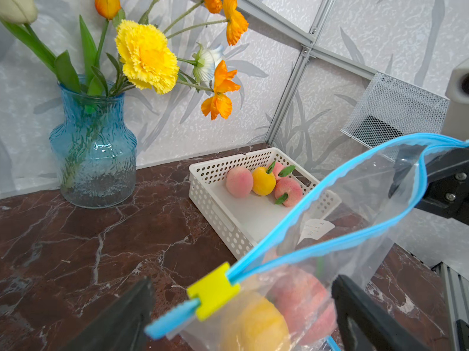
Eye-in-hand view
The side of the gripper that the white basket at pixel <247, 217> is on is the right.
The TCP must translate sideways to align with the fruit at pixel <239, 177>, by 1 centimetre left.
The axial distance from the jaws to the white basket at pixel <247, 217> is 32 centimetres.
